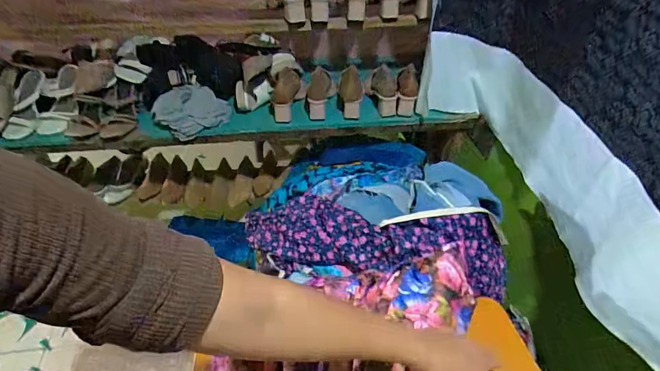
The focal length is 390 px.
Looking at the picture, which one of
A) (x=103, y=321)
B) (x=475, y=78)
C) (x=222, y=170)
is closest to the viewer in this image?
(x=103, y=321)

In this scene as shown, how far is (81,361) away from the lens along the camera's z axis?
44.91 inches

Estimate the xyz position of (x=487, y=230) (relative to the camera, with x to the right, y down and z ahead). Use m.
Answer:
(0.287, 0.083, 0.712)

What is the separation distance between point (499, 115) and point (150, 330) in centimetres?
111.7

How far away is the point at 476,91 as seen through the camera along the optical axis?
113.6 cm

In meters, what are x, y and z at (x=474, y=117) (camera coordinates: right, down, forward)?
(0.431, -0.202, 1.168)

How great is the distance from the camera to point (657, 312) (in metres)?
0.64

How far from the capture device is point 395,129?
117.6 centimetres

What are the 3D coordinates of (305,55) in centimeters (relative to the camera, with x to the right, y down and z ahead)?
(-9.1, -48.0, 143.7)

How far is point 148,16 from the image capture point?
1.21 meters

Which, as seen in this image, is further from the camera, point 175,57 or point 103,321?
point 175,57

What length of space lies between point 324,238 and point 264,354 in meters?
0.42

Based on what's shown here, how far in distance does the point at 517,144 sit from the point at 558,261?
33.7cm

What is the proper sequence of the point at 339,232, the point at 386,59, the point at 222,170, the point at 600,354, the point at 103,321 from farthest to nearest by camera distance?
the point at 222,170 → the point at 386,59 → the point at 600,354 → the point at 339,232 → the point at 103,321

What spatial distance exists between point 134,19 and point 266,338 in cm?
121.0

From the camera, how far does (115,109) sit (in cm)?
109.6

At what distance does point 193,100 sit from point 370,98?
1.641 ft

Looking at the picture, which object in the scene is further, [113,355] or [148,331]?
[113,355]

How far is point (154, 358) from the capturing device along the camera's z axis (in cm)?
116.6

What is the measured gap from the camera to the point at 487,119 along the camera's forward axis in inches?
45.36

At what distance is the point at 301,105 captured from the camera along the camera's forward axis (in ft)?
3.89

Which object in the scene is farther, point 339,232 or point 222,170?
point 222,170

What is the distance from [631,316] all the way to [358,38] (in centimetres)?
93.3
